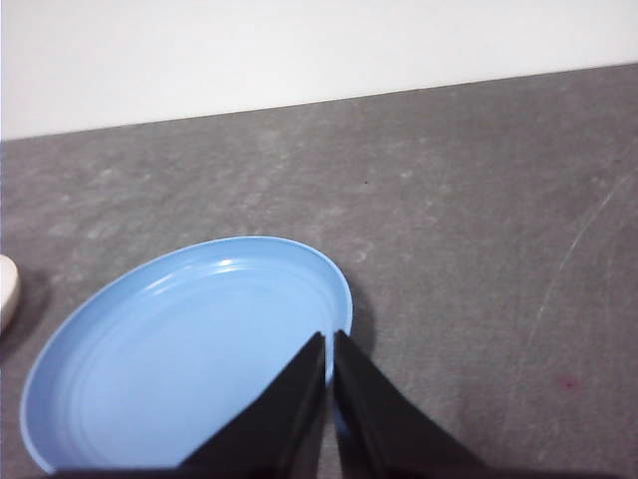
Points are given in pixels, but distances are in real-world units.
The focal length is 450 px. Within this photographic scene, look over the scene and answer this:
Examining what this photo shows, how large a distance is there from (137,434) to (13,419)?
9.4 centimetres

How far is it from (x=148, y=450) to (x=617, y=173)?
16.26 inches

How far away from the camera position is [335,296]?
29.4cm

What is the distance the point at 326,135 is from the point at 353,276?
0.30m

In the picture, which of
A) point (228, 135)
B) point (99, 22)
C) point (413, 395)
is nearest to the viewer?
point (413, 395)

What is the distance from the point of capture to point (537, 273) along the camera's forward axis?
30.4 cm

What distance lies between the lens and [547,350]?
0.827 ft

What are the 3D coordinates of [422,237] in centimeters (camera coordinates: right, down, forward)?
(7.7, -0.1, 36.4)

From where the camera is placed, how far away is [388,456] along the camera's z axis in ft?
0.22

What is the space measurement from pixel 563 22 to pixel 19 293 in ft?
2.28

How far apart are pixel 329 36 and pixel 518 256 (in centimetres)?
47.7

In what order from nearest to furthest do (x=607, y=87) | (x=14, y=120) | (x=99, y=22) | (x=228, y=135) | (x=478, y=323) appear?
1. (x=478, y=323)
2. (x=607, y=87)
3. (x=228, y=135)
4. (x=99, y=22)
5. (x=14, y=120)

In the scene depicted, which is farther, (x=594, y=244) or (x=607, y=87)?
(x=607, y=87)

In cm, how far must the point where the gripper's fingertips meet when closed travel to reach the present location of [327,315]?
17.0

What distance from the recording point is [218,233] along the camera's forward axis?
1.405 ft

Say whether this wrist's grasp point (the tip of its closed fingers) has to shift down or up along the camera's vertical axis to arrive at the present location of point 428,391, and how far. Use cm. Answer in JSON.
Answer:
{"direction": "down", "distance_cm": 5.3}

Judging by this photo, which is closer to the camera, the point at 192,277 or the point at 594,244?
the point at 594,244

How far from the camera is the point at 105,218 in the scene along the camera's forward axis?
0.50m

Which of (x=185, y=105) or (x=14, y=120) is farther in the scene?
(x=14, y=120)

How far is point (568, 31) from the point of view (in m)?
0.60

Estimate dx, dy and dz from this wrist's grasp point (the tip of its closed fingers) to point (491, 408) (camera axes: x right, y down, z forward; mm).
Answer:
(83, 57, 106)

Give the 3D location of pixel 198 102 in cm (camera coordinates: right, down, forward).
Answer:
(-21.3, -22.6, 75.0)

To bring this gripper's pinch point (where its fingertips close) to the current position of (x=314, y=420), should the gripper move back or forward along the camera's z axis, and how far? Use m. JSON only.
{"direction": "back", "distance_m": 0.028}

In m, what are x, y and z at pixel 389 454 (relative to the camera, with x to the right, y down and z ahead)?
(0.009, 0.033, 0.069)

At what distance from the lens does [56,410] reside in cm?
25.9

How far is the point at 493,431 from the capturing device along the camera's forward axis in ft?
0.72

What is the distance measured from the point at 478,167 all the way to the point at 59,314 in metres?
0.40
